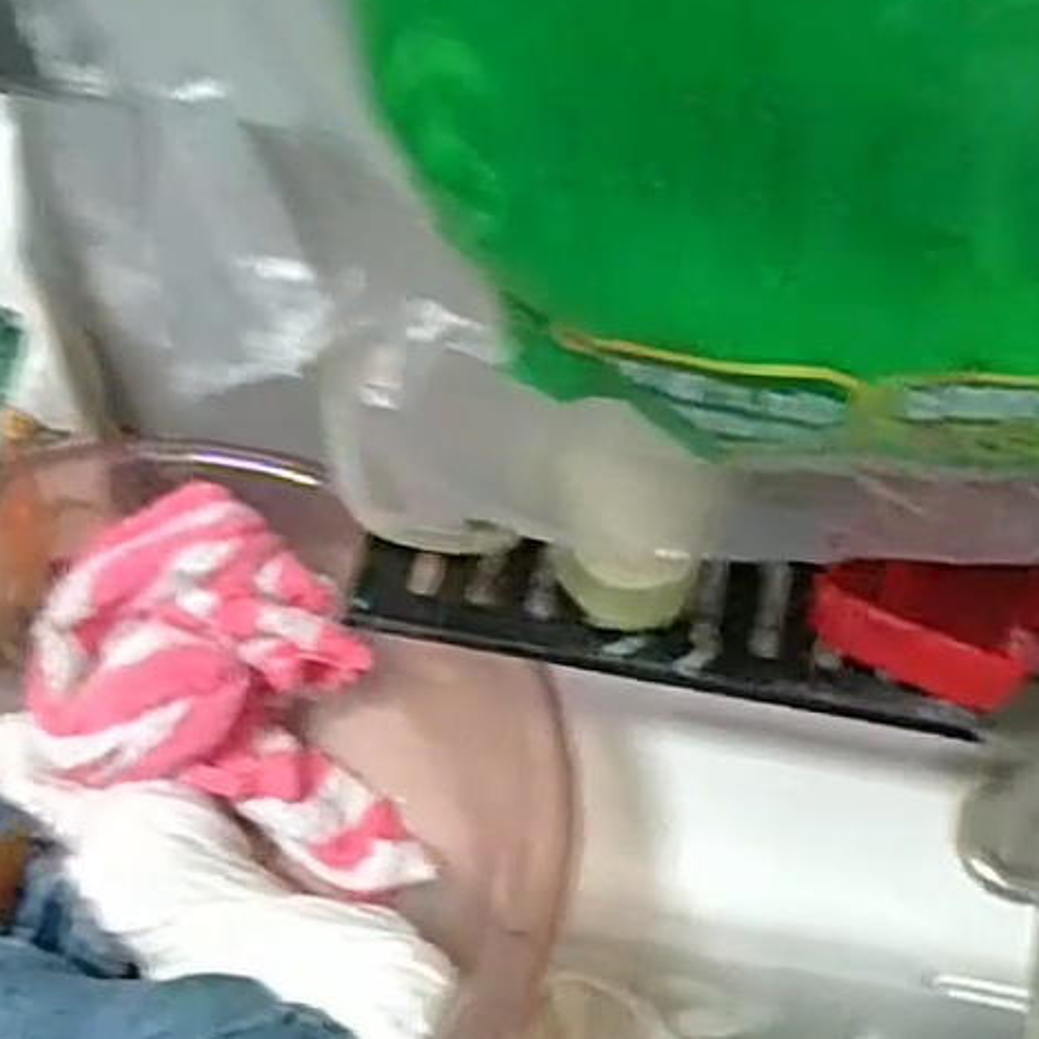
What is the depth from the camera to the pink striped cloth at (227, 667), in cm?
66.1
